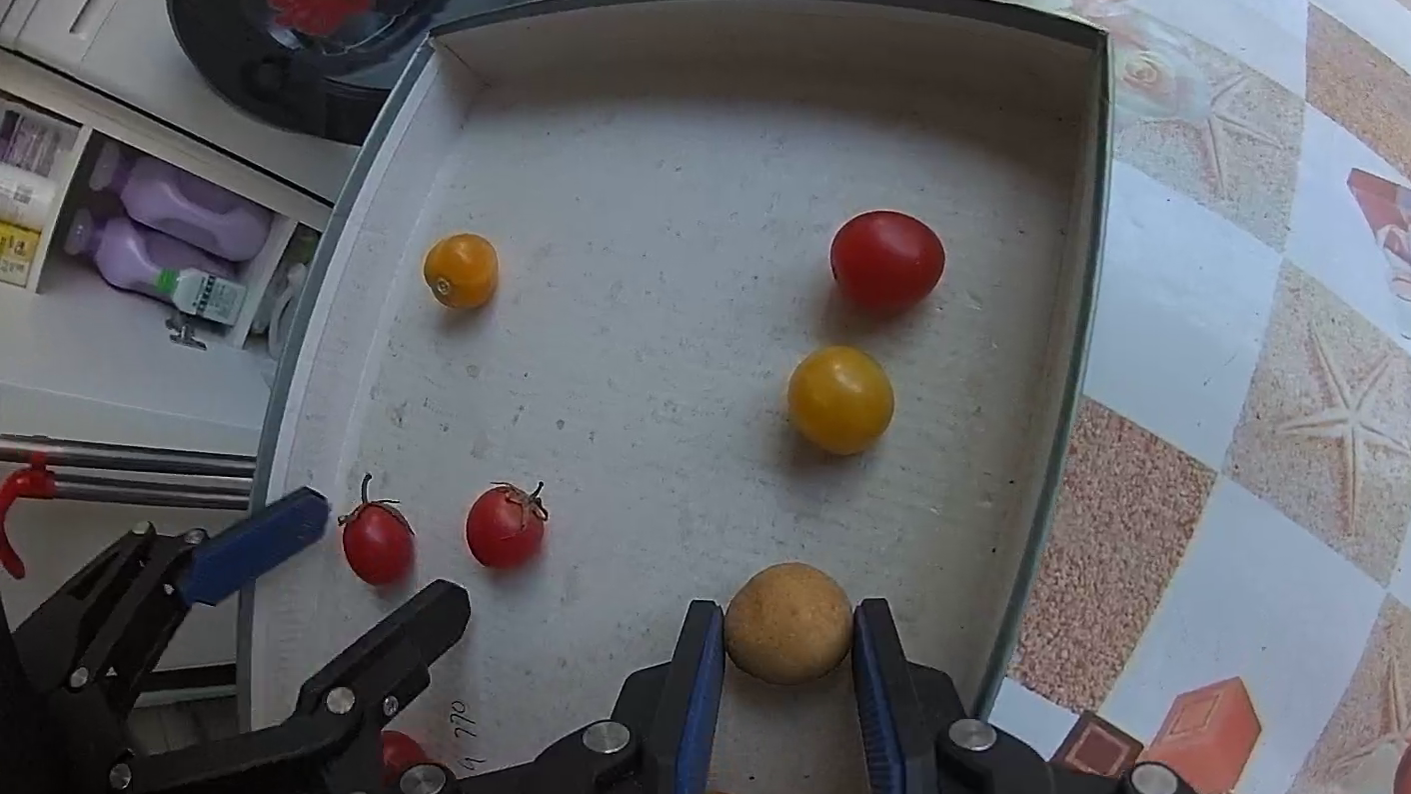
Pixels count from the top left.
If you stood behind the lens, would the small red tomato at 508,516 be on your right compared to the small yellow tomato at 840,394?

no

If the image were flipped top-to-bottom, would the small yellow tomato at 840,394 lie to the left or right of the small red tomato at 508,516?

right

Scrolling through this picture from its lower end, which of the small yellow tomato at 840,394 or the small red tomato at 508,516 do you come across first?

the small red tomato

